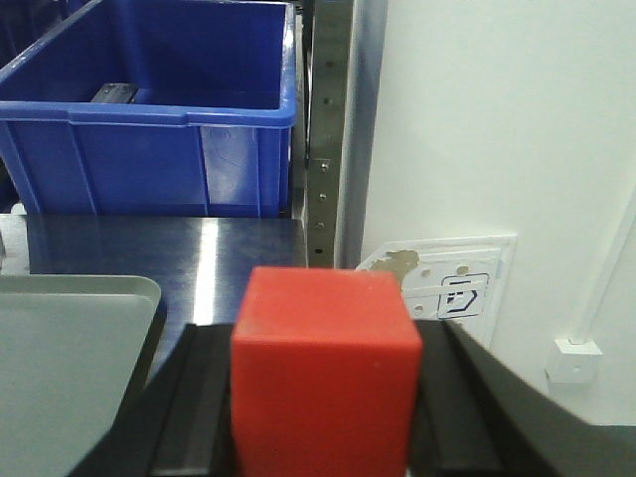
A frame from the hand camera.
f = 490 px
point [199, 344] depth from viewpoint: 106 mm
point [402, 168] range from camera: 818 mm
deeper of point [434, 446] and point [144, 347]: Point [144, 347]
